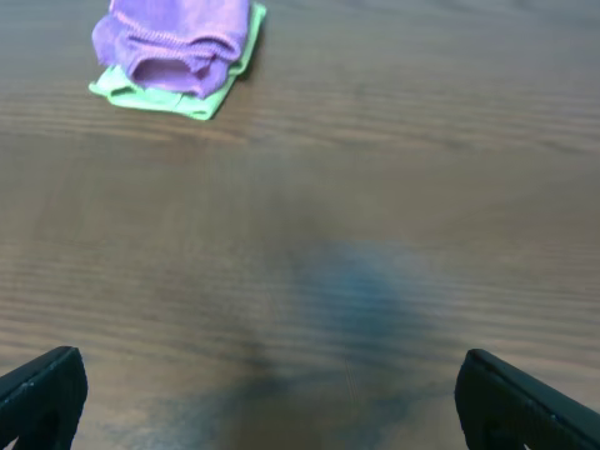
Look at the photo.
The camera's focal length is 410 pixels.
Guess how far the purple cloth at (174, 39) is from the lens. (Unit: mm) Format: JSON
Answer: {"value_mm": 336}
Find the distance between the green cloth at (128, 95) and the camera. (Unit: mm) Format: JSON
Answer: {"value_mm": 361}
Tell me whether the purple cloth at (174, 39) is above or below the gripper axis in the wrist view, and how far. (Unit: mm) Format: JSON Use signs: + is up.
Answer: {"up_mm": 63}
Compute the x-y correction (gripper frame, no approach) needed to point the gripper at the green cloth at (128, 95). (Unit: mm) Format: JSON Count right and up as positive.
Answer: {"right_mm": -125, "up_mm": 17}
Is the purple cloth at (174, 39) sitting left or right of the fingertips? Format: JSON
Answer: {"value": "left"}
